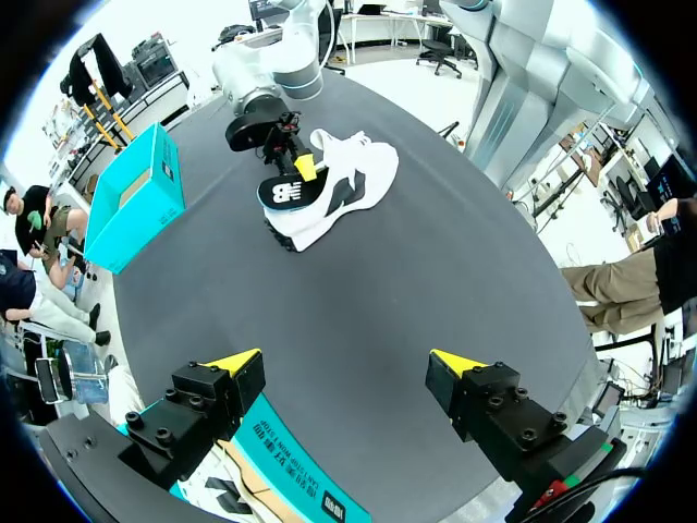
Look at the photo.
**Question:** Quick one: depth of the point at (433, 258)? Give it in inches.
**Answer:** 15.4 inches

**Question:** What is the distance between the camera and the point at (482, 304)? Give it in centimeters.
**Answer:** 36.1 centimeters

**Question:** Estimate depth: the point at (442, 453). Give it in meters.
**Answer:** 0.274 meters

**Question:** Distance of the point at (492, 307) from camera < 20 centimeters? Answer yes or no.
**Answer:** No

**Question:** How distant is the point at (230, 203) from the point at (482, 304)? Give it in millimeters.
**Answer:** 551 millimeters

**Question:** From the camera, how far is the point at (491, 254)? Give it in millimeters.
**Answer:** 392 millimeters

